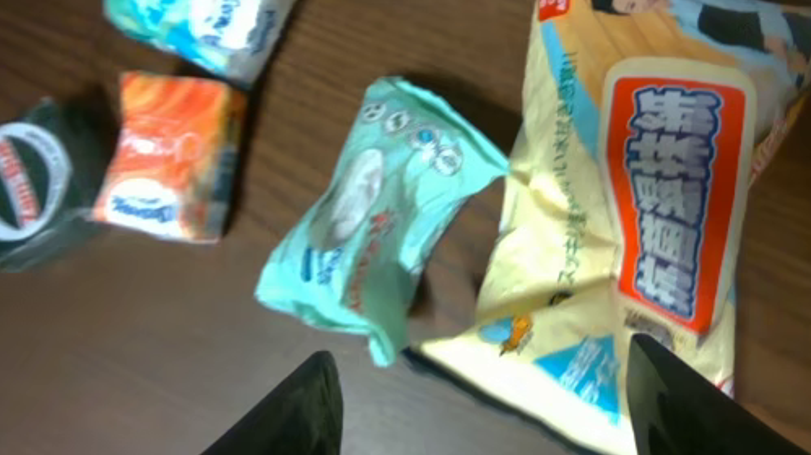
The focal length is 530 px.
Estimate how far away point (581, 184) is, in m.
0.195
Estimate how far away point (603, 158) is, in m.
0.184
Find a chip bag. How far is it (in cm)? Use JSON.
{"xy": [672, 69], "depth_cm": 17.7}
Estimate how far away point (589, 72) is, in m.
0.190
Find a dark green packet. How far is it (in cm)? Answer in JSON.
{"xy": [31, 166], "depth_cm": 24.7}
